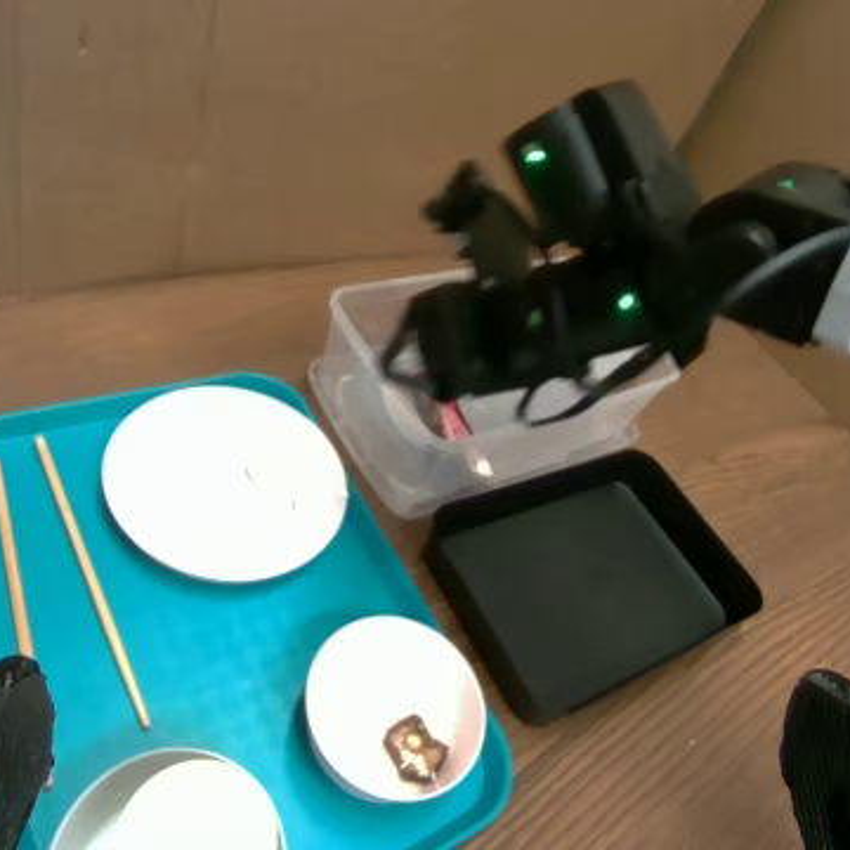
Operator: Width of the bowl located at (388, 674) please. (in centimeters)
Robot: 12.1 centimeters
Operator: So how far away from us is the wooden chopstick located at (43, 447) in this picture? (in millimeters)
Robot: 580 millimeters
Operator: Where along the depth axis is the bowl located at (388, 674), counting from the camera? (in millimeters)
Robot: 528 millimeters
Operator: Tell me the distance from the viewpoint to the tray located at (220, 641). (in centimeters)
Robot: 52.8 centimeters
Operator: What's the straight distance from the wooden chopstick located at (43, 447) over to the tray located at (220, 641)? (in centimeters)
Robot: 20.5 centimeters
